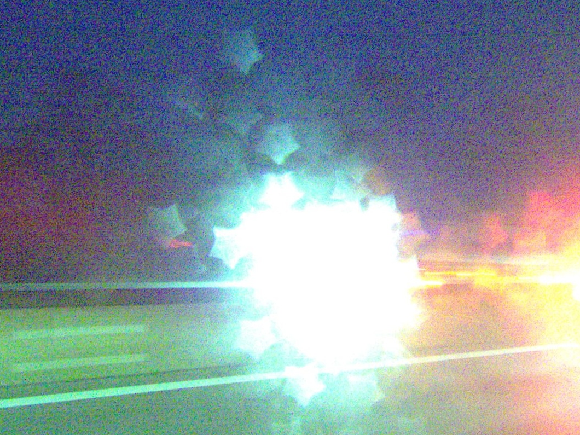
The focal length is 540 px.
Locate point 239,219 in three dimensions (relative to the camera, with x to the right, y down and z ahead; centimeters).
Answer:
(-511, 21, 5683)

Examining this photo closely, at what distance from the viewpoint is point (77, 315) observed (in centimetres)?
659

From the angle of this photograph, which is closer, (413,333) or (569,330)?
(569,330)

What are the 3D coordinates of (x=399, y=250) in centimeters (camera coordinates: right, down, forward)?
(494, 142, 2392)

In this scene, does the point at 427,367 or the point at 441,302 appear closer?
the point at 427,367

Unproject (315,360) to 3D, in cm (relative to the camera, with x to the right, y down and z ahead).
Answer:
(36, 189, 732)

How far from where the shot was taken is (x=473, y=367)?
648 cm

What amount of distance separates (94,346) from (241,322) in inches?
71.5

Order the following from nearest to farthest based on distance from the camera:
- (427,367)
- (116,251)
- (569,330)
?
(569,330) < (427,367) < (116,251)

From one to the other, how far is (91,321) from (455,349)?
507 cm

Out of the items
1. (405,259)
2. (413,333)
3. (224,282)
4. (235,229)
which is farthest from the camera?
(235,229)

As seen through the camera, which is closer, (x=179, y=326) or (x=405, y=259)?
(x=179, y=326)

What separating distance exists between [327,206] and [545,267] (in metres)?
17.8

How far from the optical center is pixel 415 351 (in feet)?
26.1

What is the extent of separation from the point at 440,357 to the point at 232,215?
49993 millimetres

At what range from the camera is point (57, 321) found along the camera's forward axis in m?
6.50

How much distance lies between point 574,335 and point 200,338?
449 centimetres

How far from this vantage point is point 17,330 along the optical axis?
633 centimetres

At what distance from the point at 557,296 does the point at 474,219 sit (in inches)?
884

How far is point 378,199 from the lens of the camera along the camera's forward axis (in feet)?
75.7

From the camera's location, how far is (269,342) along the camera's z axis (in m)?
7.41

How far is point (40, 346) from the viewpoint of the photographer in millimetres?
6359

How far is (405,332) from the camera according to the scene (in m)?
8.32
